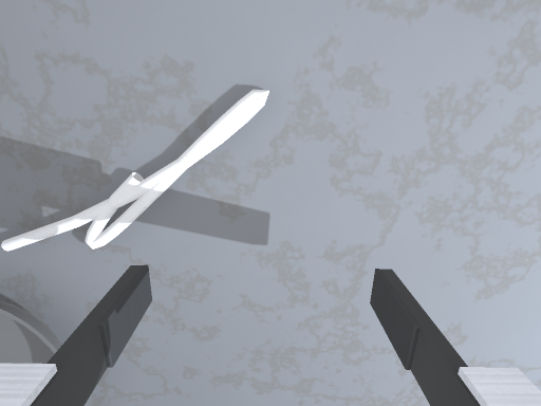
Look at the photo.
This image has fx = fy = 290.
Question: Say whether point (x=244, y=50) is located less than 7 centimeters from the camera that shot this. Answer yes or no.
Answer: No.

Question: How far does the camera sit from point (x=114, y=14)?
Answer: ~12.9 centimeters.

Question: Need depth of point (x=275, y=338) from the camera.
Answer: ~18.7 centimeters.

